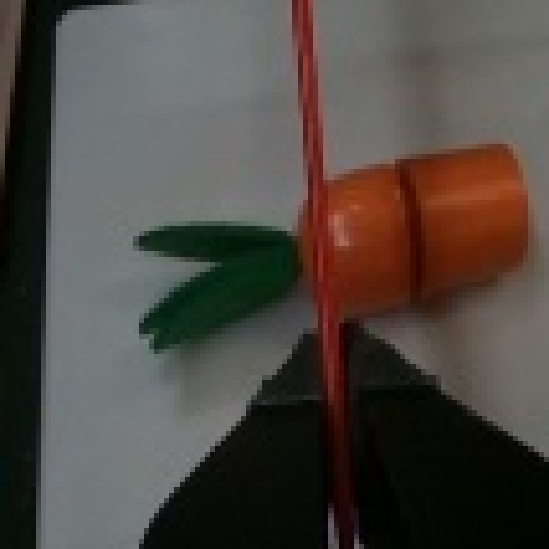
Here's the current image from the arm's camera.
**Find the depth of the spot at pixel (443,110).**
Around 33cm.

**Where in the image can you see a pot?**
This photo doesn't show any pot.

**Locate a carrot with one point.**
(433,223)

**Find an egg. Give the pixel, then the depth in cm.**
I don't see any egg in this image.

